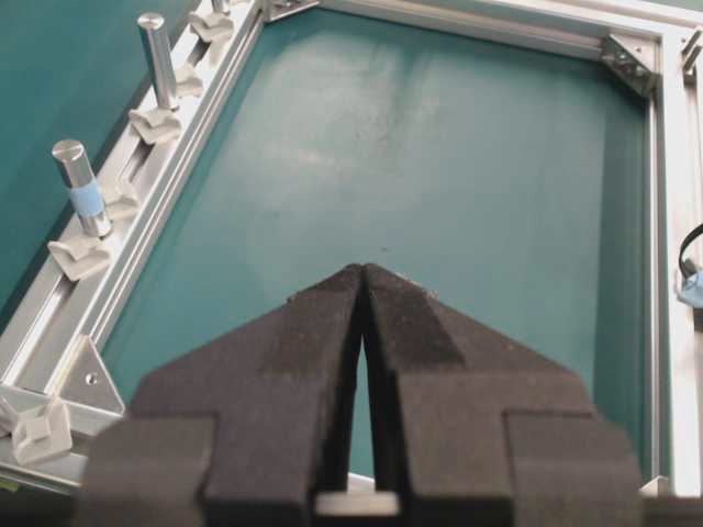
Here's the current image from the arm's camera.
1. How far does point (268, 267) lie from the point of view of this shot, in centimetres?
around 34.0 centimetres
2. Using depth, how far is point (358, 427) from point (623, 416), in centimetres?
around 11.7 centimetres
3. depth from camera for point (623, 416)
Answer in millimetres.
around 305 millimetres
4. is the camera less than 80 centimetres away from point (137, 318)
yes
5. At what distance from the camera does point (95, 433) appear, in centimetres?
around 26.5 centimetres
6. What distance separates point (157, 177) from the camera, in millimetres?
around 331 millimetres
